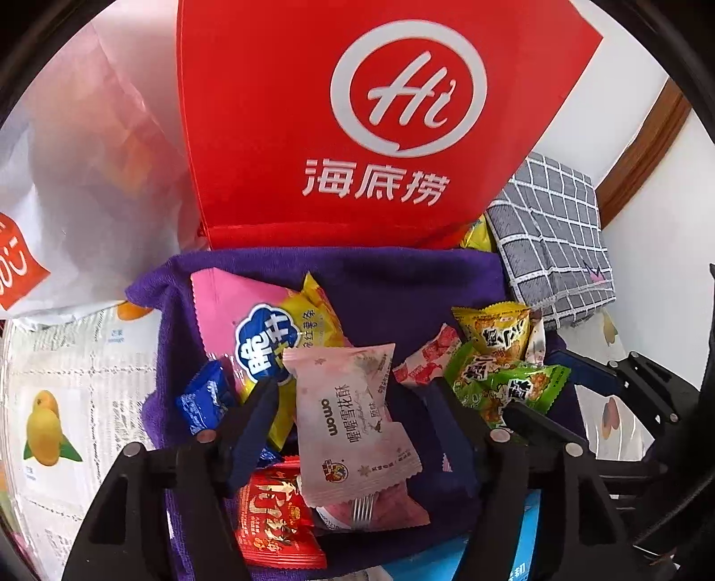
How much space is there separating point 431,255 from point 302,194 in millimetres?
115

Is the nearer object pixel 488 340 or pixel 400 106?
pixel 400 106

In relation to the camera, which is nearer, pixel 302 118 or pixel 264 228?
pixel 302 118

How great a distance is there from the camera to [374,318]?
0.210m

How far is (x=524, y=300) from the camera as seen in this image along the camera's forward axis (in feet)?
0.703

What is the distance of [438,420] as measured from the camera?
9.8cm

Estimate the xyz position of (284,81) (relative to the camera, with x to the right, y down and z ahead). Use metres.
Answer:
(-0.030, -0.101, 0.087)

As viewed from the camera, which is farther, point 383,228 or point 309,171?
point 383,228

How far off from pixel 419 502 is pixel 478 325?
0.142m

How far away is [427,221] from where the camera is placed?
0.657 feet

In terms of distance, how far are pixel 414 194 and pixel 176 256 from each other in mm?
166

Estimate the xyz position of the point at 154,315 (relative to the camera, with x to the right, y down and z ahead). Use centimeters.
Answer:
(-15.0, 0.4, 16.9)

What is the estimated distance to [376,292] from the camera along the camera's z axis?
21.7 centimetres

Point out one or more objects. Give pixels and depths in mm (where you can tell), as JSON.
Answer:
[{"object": "purple cloth", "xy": [402, 290], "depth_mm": 224}, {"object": "red paper bag", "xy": [380, 111], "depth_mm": 111}, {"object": "folded grey checked cloth", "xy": [554, 237], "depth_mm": 257}, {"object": "white plastic bag", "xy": [89, 178]}, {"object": "small blue packet", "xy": [205, 397], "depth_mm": 115}, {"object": "pale pink pastry packet", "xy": [353, 424], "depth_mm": 105}]

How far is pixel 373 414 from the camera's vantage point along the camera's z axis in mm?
108

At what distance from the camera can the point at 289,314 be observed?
13.0 centimetres

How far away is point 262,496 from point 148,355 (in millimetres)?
126

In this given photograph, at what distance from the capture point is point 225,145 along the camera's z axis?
10.9cm
